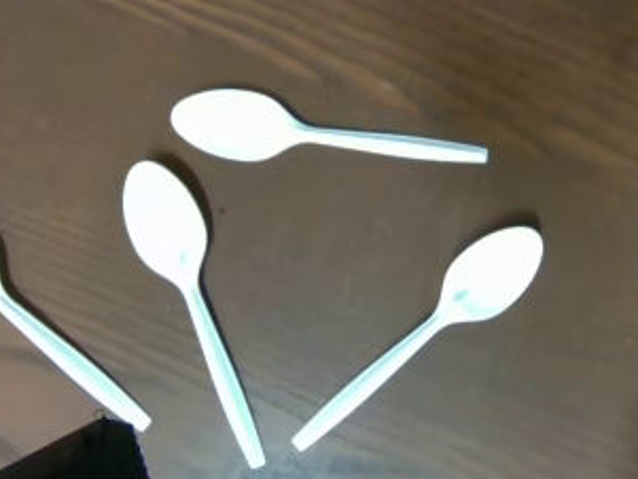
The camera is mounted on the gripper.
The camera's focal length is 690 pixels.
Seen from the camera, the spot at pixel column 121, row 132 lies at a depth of 399 mm.
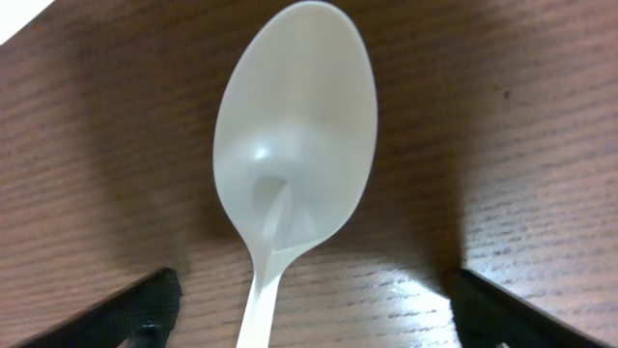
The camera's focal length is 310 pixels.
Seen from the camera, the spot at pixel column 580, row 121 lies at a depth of 76 mm.
